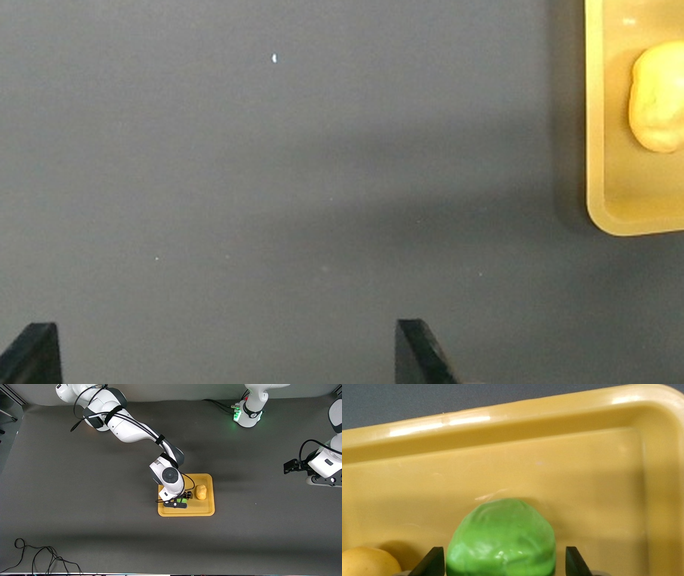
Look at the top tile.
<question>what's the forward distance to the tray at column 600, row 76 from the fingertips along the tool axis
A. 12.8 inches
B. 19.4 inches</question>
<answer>A</answer>
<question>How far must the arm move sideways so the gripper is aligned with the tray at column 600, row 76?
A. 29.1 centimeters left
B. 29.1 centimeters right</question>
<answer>B</answer>
